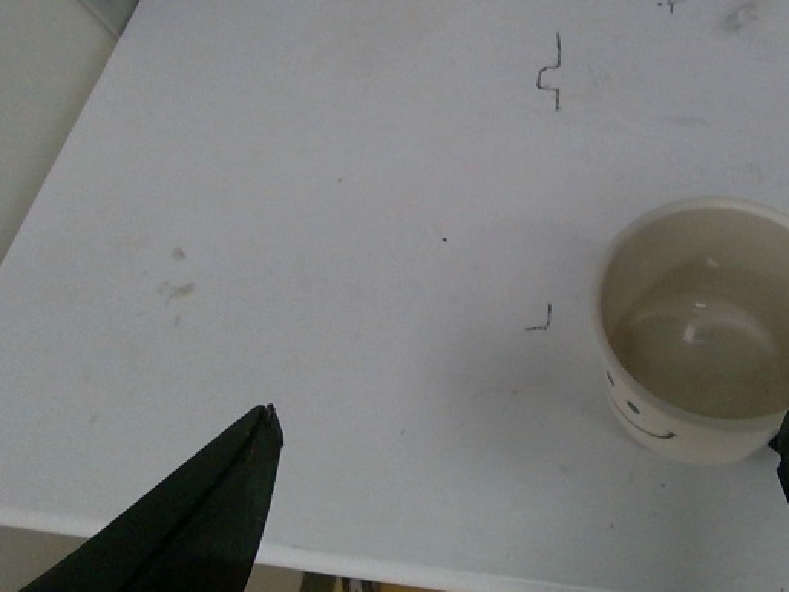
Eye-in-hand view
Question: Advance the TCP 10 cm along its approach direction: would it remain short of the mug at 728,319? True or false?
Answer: True

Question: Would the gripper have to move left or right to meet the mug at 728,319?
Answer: Right

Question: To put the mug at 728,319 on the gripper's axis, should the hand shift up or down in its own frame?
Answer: Down

